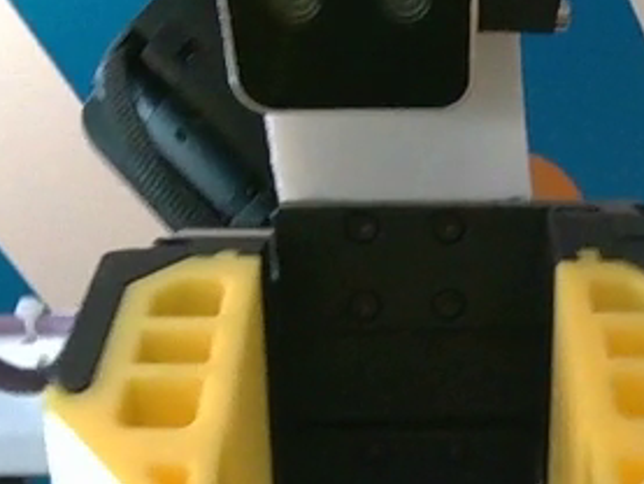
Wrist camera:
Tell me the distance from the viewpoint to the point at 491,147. 17.3 cm
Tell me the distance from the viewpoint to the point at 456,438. 17.5 cm
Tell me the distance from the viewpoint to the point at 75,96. 75.2 cm
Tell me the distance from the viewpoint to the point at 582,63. 73.5 cm
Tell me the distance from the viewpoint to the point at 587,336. 13.0 cm
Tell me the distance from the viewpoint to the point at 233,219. 25.1 cm
